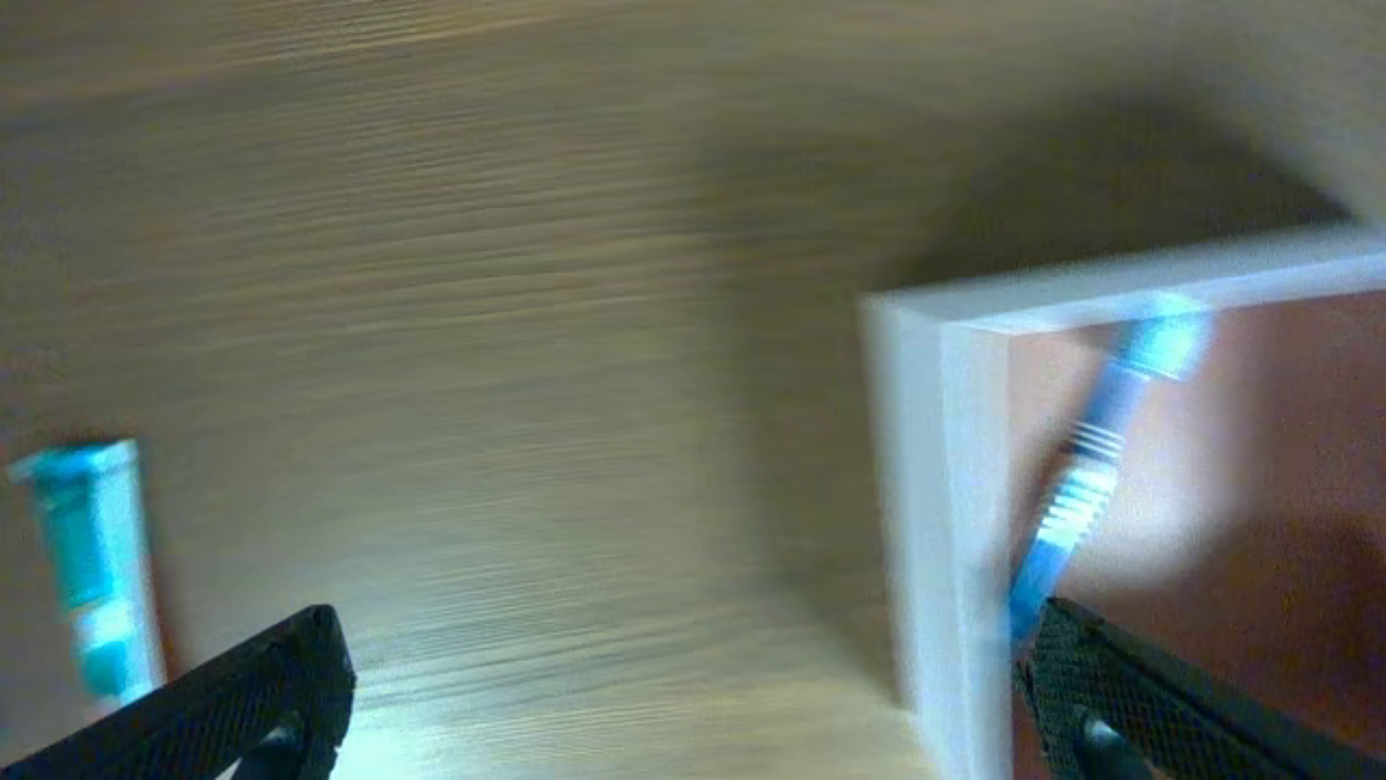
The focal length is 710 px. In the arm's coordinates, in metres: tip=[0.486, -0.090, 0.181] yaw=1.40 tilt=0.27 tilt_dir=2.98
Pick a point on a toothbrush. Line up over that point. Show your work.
Toothbrush: at (1157, 349)
Where the gripper would land: (694, 389)
Error right in the picture ≈ 0.183 m
Error up in the picture ≈ 0.018 m
Picture right, in the arm's axes = (cos(yaw), sin(yaw)) = (cos(1.40), sin(1.40)) = (0.170, 0.985)
Picture up, in the arm's axes = (-sin(yaw), cos(yaw)) = (-0.985, 0.170)
Move = error right × picture right + error up × picture up = 0.183 × (0.170, 0.985) + 0.018 × (-0.985, 0.170) = (0.013, 0.183) m
Goal = tip + move = (0.486, -0.090) + (0.013, 0.183) = (0.499, 0.093) m
Distance to move = √(0.013² + 0.183²) = 0.183 m
Lined up already (within 0.02 m)? 0.183 ≥ 0.02, so no
